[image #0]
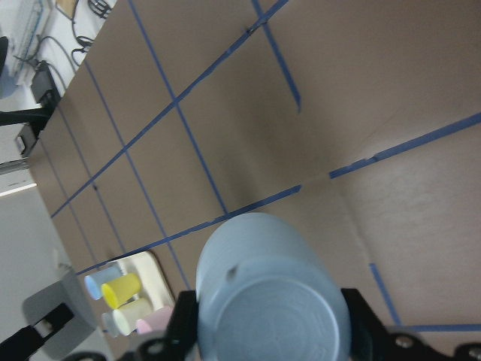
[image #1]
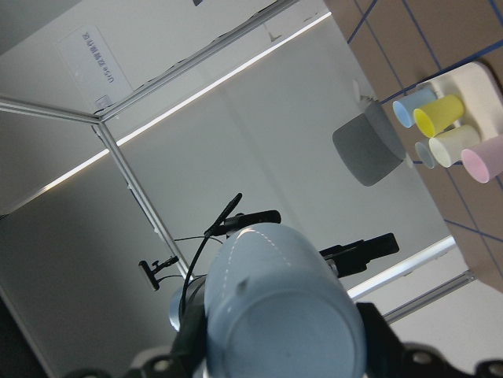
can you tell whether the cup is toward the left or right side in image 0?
left

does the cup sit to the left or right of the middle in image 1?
right

